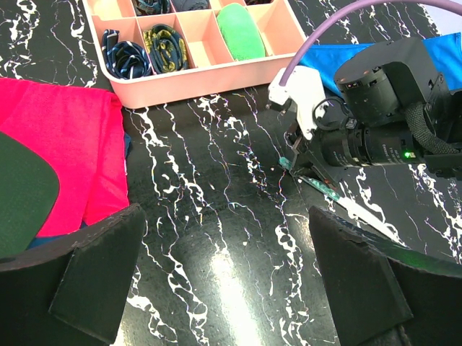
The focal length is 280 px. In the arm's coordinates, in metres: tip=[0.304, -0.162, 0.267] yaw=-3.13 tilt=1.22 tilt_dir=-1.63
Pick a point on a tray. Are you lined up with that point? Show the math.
Tray: pixel (214, 73)
Where the gripper would land if it went straight down: (189, 251)
Offset right in the image ≈ 0.013 m
Offset up in the image ≈ 0.242 m
Image right, in the arm's axes = (cos(yaw), sin(yaw)) = (cos(-3.13), sin(-3.13)) = (-1.000, -0.012)
Image up, in the arm's axes = (-sin(yaw), cos(yaw)) = (0.012, -1.000)
Move = offset right × image right + offset up × image up = 0.013 × (-1.000, -0.012) + 0.242 × (0.012, -1.000) = (-0.010, -0.242) m
New position = tip + move = (0.304, -0.162) + (-0.010, -0.242) = (0.294, -0.404) m
Length of the move = √((-0.010)² + (-0.242)²) = 0.242 m
Lined up (within 0.02 m)? 0.242 ≥ 0.02, so no
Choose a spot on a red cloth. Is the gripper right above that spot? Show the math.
Red cloth: pixel (68, 124)
Where the gripper would land if it went straight down: (189, 251)
Offset right in the image ≈ -0.172 m
Offset up in the image ≈ 0.153 m
Image right, in the arm's axes = (cos(yaw), sin(yaw)) = (cos(-3.13), sin(-3.13)) = (-1.000, -0.012)
Image up, in the arm's axes = (-sin(yaw), cos(yaw)) = (0.012, -1.000)
Move = offset right × image right + offset up × image up = -0.172 × (-1.000, -0.012) + 0.153 × (0.012, -1.000) = (0.174, -0.151) m
New position = tip + move = (0.304, -0.162) + (0.174, -0.151) = (0.478, -0.313) m
Length of the move = √(0.174² + (-0.151)²) = 0.230 m
Lined up (within 0.02 m)? 0.230 ≥ 0.02, so no
